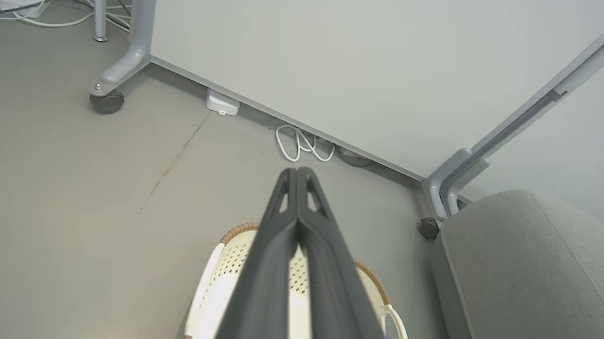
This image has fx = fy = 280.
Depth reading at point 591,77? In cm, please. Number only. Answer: 63.3
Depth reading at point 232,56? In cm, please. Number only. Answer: 69.7
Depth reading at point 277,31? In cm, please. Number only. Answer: 64.2
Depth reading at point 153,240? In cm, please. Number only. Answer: 50.1
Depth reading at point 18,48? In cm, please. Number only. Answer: 63.4
